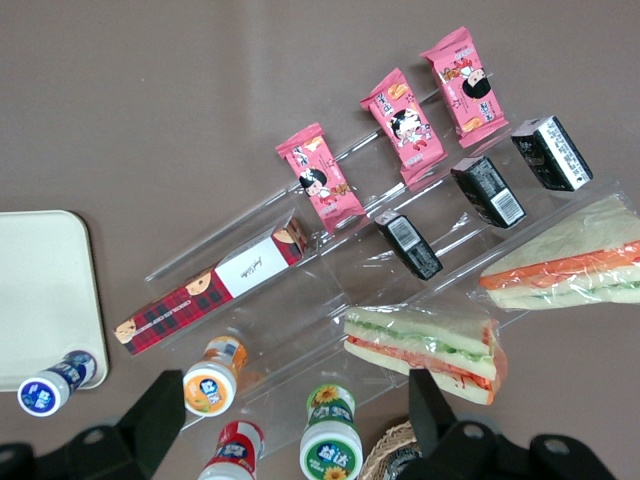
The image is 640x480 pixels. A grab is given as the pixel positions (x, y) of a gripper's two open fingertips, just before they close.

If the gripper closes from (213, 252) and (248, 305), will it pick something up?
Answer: Yes

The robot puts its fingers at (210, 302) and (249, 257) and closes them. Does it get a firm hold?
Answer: No

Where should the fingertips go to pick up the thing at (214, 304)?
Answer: [[200, 264], [231, 312]]

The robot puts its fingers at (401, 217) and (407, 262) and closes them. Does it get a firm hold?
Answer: No

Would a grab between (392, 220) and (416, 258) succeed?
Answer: No

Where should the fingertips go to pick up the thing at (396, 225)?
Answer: [[387, 257], [426, 228]]

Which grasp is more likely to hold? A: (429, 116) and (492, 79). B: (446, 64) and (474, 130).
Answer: A

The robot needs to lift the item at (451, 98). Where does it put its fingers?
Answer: [[426, 104], [489, 78]]

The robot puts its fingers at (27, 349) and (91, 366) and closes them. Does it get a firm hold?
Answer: No

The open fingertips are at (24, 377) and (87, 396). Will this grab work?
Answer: Yes

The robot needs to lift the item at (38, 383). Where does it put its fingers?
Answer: [[37, 363], [75, 405]]

